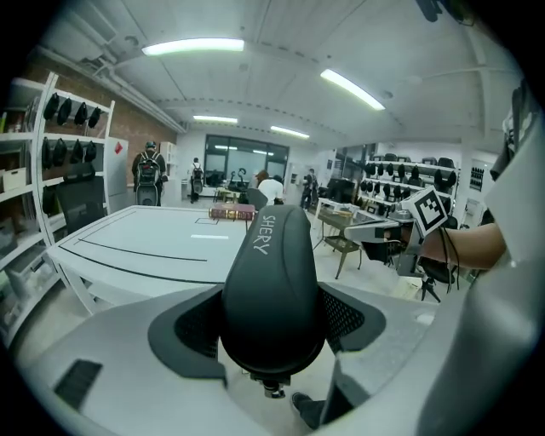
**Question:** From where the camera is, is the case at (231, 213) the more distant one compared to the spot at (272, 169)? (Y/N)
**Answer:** N

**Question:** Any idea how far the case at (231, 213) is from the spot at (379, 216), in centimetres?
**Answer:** About 297.3 cm.

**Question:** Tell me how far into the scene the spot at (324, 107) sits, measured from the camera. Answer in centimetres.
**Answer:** The spot at (324, 107) sits about 228.1 cm away.

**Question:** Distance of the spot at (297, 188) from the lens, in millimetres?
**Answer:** Close to 5198 mm.

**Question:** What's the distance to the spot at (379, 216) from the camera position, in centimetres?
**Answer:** It's about 223.5 cm away.

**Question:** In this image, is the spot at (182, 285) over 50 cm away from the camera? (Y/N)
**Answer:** N

